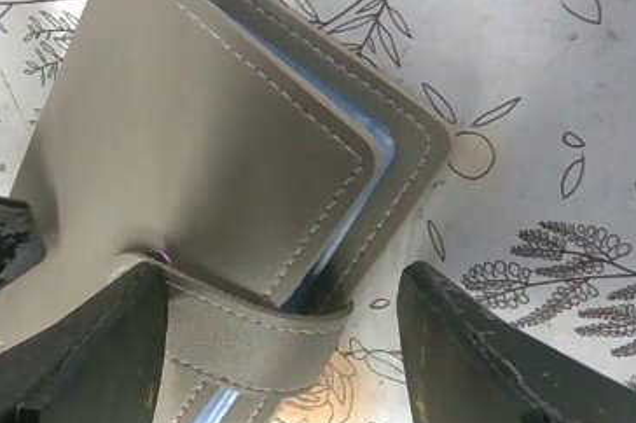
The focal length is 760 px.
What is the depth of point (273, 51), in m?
0.140
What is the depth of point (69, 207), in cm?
16.5
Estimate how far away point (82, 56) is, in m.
0.154
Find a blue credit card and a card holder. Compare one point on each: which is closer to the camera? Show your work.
Blue credit card: at (224, 401), depth ≈ 16.2 cm
Card holder: at (208, 168), depth ≈ 14.2 cm
Depths: 14.2 < 16.2
Closer to the camera: card holder
